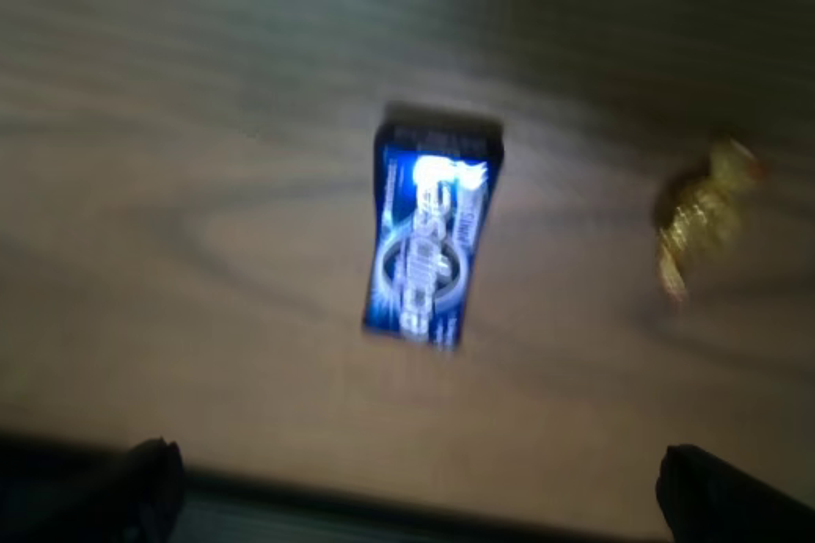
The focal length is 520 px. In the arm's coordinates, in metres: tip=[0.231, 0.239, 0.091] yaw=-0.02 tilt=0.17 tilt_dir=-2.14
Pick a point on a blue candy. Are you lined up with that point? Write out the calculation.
Blue candy: pixel (429, 236)
Going straight down, the gripper lands at: (455, 231)
Gap right in the picture ~ -0.008 m
Gap up in the picture ~ -0.002 m
Picture right, in the arm's axes = (cos(yaw), sin(yaw)) = (cos(-0.02), sin(-0.02)) = (1.000, -0.020)
Picture up, in the arm's axes = (-sin(yaw), cos(yaw)) = (0.020, 1.000)
Move = gap right * picture right + gap up * picture up = -0.008 * (1.000, -0.020) + (-0.002) * (0.020, 1.000) = (-0.008, -0.002) m
Goal = tip + move = (0.231, 0.239) + (-0.008, -0.002) = (0.223, 0.237) m
Length of the move = sqrt((-0.008)**2 + (-0.002)**2) = 0.008 m
Lined up (within 0.02 m)? 0.008 < 0.02, so yes
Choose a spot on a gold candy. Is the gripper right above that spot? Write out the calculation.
Gold candy: pixel (705, 218)
Going straight down, the gripper lands at: (455, 231)
Gap right in the picture ~ 0.083 m
Gap up in the picture ~ 0.002 m
Picture right, in the arm's axes = (cos(yaw), sin(yaw)) = (cos(-0.02), sin(-0.02)) = (1.000, -0.020)
Picture up, in the arm's axes = (-sin(yaw), cos(yaw)) = (0.020, 1.000)
Move = gap right * picture right + gap up * picture up = 0.083 * (1.000, -0.020) + 0.002 * (0.020, 1.000) = (0.083, 0.000) m
Goal = tip + move = (0.231, 0.239) + (0.083, 0.000) = (0.314, 0.239) m
Length of the move = sqrt(0.083**2 + 0.000**2) = 0.083 m
Lined up (within 0.02 m)? 0.083 >= 0.02, so no
